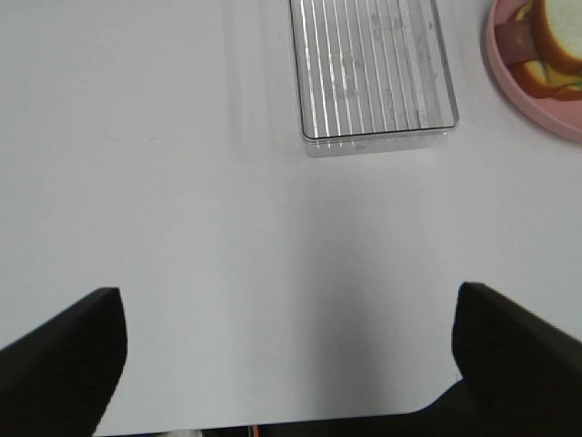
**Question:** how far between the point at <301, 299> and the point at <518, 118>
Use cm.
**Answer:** 26.8cm

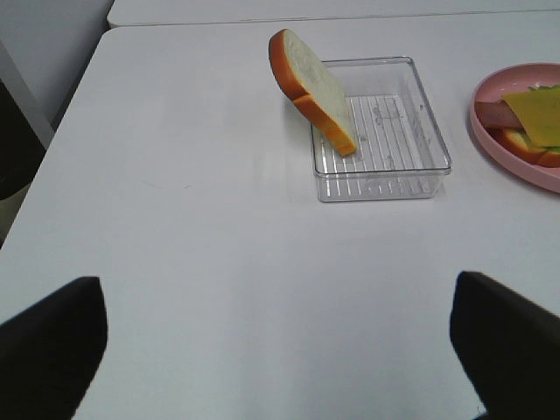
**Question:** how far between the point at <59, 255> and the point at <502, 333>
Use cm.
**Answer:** 42.0cm

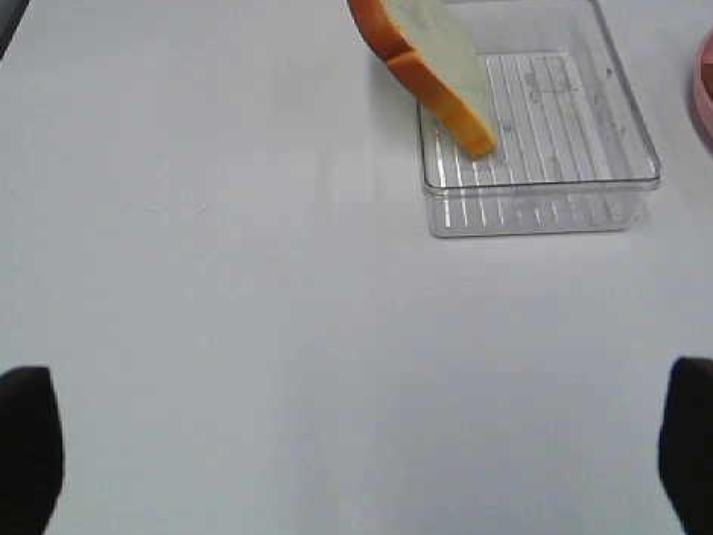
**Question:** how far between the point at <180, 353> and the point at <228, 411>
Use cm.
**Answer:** 4.6cm

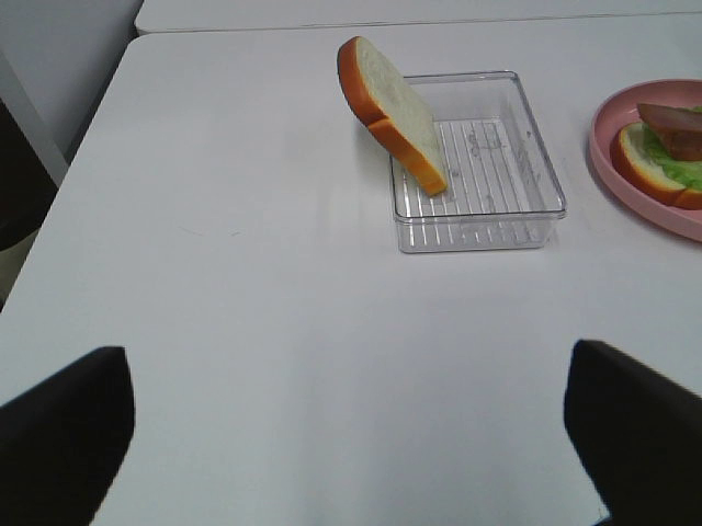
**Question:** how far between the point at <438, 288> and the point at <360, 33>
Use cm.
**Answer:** 39.9cm

